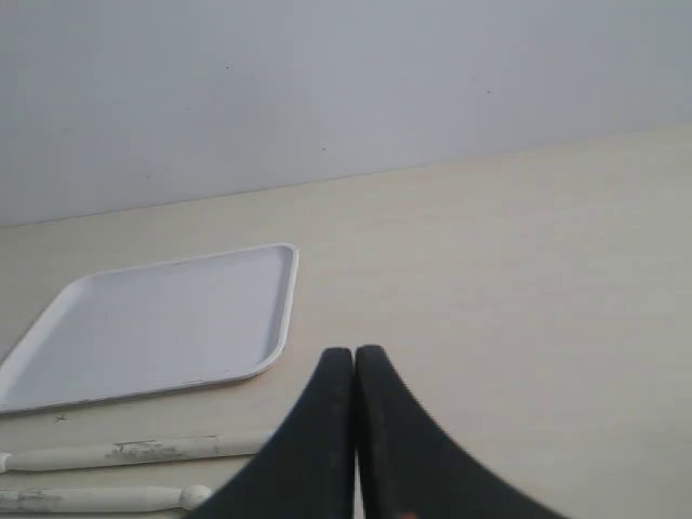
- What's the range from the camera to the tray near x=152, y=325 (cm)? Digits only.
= 49.1
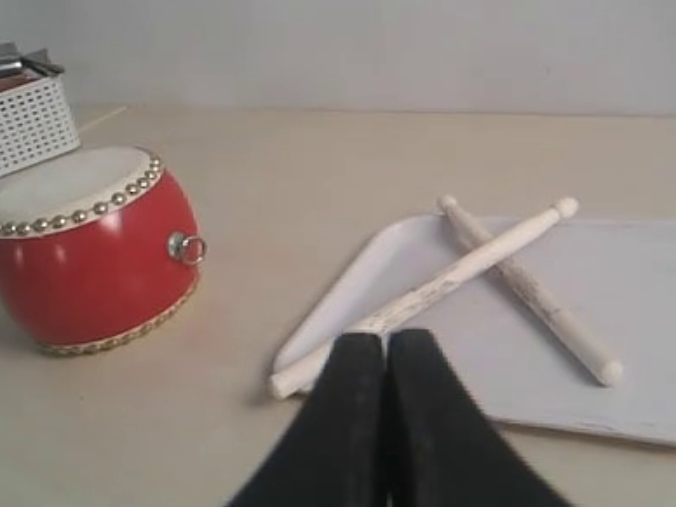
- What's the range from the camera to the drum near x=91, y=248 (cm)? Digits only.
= 55.8
